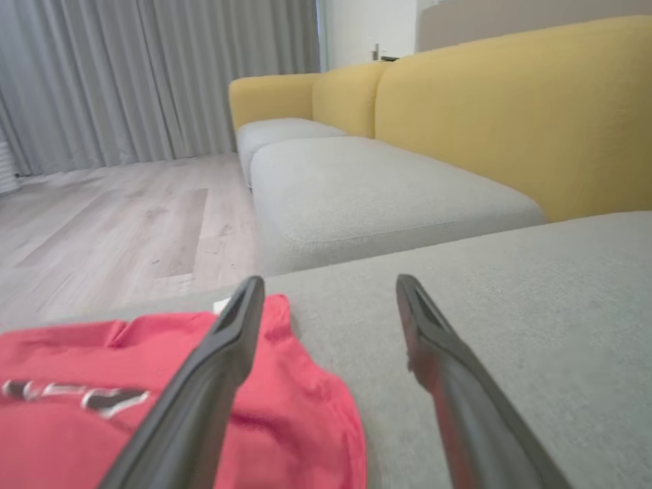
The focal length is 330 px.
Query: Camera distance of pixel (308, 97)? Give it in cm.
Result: Pixel (308, 97) sits about 259.0 centimeters away.
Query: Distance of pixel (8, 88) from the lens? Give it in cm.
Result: 275.3 centimeters from the camera.
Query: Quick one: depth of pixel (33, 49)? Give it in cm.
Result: It's about 271.2 centimeters away.
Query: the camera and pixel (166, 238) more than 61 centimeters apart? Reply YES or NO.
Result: YES
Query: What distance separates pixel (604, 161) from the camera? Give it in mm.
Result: Roughly 625 millimeters.
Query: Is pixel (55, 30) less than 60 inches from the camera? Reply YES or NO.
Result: NO
